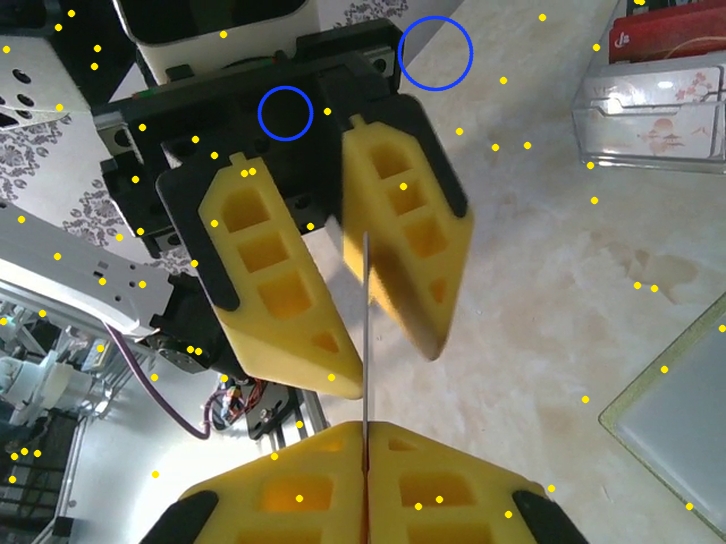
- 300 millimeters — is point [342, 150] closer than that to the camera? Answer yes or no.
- yes
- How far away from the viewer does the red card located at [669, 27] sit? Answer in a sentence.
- The image puts the red card located at [669, 27] at a depth of 289 millimeters.
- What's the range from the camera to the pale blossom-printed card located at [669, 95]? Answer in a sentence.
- Along the camera's viewing axis, the pale blossom-printed card located at [669, 95] is 286 millimeters out.
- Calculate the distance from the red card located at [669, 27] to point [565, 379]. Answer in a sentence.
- In the real scene, the red card located at [669, 27] and point [565, 379] are separated by 240 millimeters, point to point.
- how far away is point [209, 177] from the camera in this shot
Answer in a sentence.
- The image puts point [209, 177] at a depth of 111 millimeters.
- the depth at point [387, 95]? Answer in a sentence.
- The image puts point [387, 95] at a depth of 127 millimeters.
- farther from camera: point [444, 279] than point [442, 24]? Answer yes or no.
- no
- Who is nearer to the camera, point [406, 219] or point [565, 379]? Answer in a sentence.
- Comparing point [406, 219] and point [565, 379], the smaller distance from the camera belongs to point [406, 219].
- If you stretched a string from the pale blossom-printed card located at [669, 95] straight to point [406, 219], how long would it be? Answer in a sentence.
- Measured in 3D, the distance from the pale blossom-printed card located at [669, 95] to point [406, 219] is 272 millimeters.
